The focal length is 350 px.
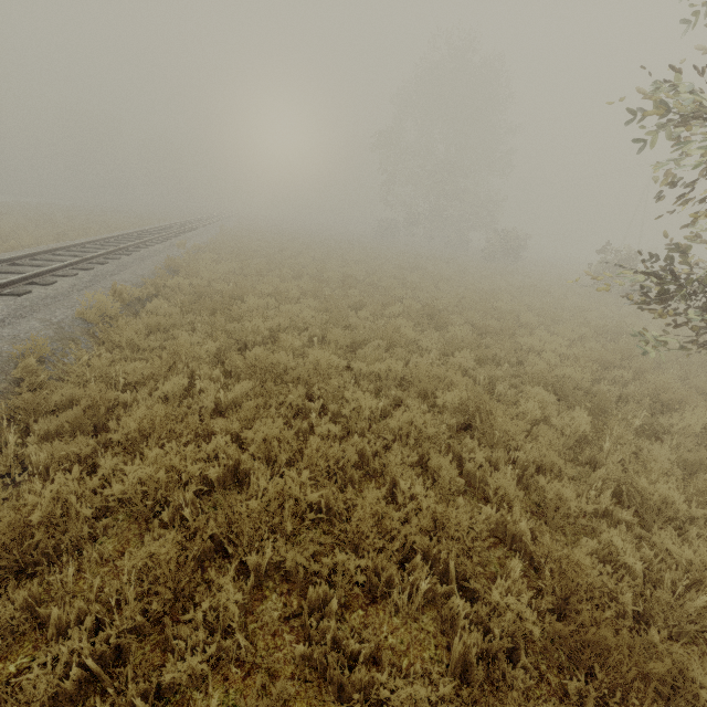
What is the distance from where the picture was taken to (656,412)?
682 cm

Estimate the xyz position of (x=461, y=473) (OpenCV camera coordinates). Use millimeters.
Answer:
(1483, 1650, 4867)

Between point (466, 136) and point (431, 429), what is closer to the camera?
point (431, 429)

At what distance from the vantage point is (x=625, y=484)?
4.61 meters

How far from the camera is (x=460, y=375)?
20.6 ft

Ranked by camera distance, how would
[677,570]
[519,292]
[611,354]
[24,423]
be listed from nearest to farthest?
[677,570]
[24,423]
[611,354]
[519,292]

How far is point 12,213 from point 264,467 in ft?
109

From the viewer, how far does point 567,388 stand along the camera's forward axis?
6.97 meters

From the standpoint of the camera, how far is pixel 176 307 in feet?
29.5

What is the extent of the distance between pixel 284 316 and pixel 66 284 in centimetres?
564

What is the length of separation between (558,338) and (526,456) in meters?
6.10

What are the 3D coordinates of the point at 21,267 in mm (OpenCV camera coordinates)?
(-9398, -2424, 10008)

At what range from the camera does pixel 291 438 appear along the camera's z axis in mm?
4430

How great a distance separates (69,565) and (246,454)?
1.76 metres

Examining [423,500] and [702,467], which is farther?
[702,467]

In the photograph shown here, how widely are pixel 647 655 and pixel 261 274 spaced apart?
46.1 ft

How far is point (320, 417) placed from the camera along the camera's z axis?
5805 mm

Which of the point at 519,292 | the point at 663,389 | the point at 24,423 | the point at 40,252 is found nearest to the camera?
the point at 24,423

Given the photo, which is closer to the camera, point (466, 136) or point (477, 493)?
point (477, 493)

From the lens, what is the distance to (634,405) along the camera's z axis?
6.17 meters
